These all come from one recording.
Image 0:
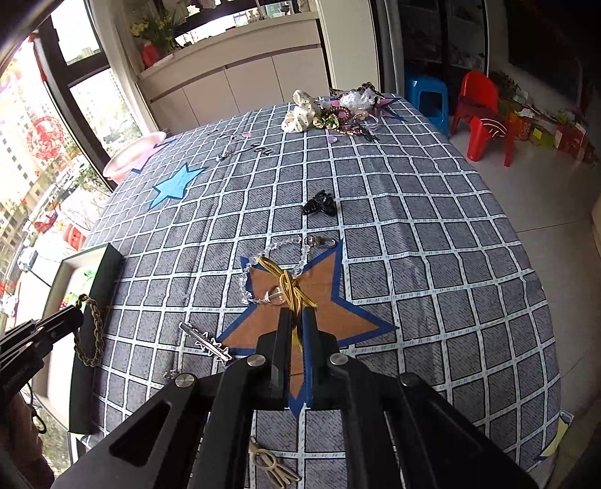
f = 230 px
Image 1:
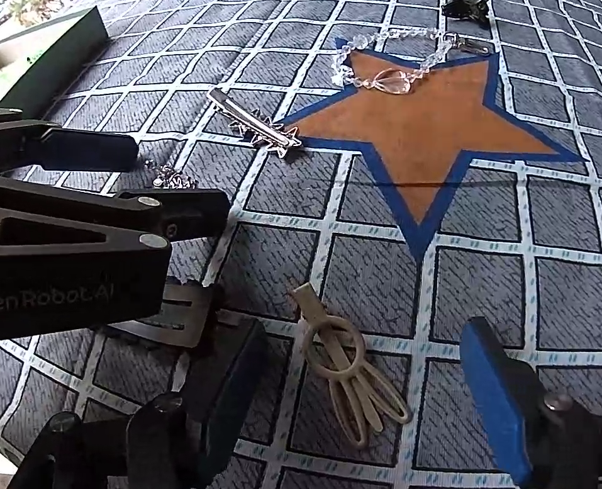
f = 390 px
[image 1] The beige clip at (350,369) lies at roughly twelve centimetres from the camera.
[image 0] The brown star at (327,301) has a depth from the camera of twenty centimetres.
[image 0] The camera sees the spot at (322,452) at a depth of thirteen centimetres.
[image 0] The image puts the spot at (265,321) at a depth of twenty centimetres.
